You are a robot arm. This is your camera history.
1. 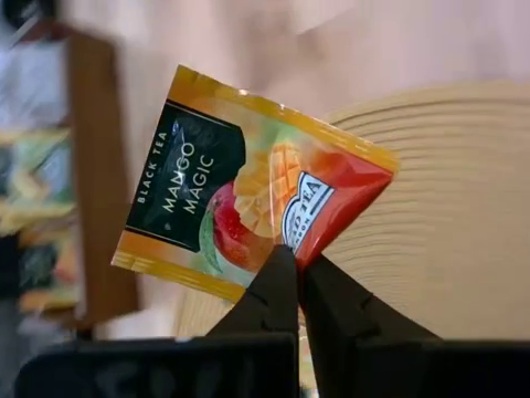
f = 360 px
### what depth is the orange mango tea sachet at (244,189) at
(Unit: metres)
0.120

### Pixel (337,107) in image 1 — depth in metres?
0.200

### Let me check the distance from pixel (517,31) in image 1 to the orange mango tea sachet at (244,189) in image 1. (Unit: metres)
0.138

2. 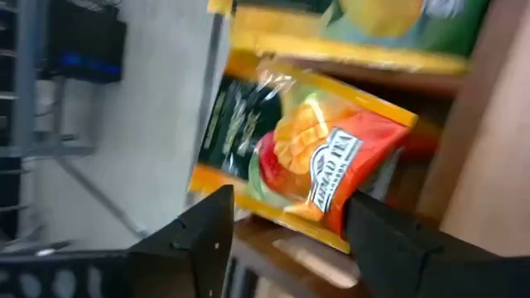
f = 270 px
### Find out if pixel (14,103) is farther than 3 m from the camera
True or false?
False

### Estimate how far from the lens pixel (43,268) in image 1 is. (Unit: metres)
0.297

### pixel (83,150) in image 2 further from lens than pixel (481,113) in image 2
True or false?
True

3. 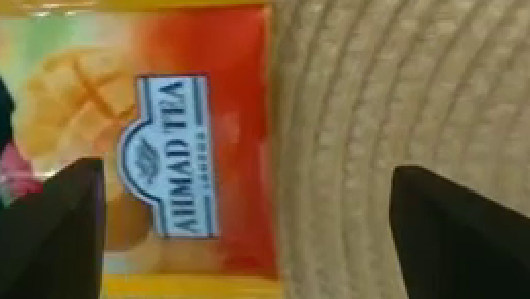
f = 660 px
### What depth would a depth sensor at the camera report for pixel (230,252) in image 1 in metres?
0.123

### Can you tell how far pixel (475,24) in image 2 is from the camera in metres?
0.109

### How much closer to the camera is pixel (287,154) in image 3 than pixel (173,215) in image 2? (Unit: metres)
1.521

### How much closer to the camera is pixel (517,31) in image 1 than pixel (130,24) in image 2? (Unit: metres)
1.829

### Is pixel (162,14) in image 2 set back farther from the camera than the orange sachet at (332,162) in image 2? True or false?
True

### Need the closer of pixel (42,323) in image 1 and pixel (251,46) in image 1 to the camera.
pixel (251,46) in image 1

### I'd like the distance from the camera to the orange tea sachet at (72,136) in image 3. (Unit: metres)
0.129

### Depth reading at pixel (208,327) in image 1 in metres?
0.257

